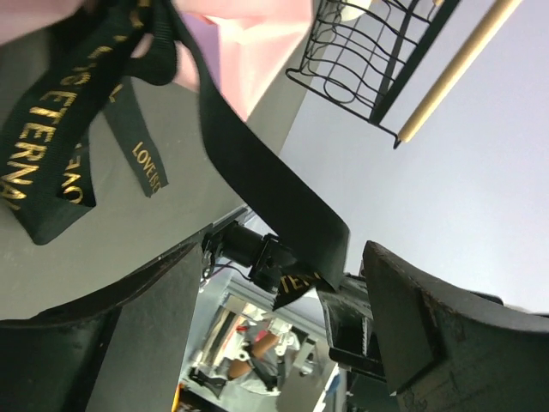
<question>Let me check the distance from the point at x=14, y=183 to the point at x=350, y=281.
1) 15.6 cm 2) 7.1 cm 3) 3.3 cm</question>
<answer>1</answer>
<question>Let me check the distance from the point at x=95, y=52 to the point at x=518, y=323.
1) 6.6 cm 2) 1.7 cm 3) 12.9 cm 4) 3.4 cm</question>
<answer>3</answer>
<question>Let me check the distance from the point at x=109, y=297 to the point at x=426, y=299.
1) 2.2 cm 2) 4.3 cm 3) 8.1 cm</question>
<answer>3</answer>
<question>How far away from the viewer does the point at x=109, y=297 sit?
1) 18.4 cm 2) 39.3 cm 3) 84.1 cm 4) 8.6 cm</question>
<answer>4</answer>
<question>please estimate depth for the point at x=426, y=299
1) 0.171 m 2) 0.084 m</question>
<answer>2</answer>
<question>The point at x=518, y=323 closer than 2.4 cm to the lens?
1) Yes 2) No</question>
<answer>2</answer>
